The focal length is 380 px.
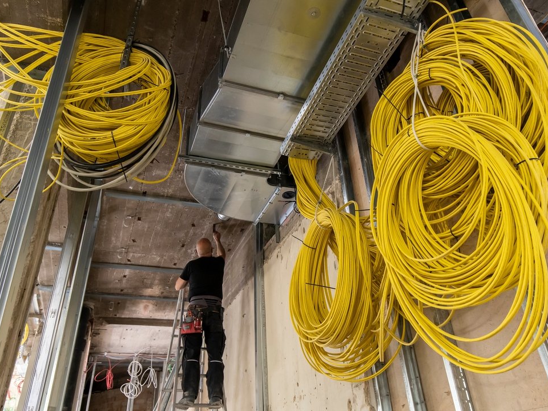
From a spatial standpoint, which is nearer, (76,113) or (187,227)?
(76,113)

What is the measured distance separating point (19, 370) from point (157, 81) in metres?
8.72

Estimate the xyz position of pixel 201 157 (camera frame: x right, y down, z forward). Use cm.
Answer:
(-56, -37, 290)

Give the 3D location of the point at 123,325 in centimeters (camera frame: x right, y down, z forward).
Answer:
(-268, 214, 673)

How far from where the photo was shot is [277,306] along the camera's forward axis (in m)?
3.19

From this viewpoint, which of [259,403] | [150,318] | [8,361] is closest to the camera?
[8,361]

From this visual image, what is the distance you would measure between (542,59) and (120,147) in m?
1.82

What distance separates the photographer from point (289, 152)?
7.98 feet

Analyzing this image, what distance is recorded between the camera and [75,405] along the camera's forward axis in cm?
595

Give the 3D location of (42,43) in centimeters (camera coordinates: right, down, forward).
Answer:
(-119, -83, 194)

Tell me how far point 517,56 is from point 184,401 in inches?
119

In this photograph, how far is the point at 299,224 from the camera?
3.05 meters

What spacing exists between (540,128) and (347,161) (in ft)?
4.24

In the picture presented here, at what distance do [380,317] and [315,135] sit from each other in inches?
46.9

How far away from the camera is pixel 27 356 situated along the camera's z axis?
25.8 ft

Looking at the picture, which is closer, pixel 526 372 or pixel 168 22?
pixel 526 372

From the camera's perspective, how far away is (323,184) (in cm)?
279

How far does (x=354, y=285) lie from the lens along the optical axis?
177cm

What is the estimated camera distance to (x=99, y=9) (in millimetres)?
2454

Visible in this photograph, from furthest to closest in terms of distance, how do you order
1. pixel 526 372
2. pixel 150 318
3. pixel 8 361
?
pixel 150 318, pixel 8 361, pixel 526 372

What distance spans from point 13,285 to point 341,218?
1.38 metres

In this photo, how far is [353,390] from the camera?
6.73 ft

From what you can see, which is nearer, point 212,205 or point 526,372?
point 526,372
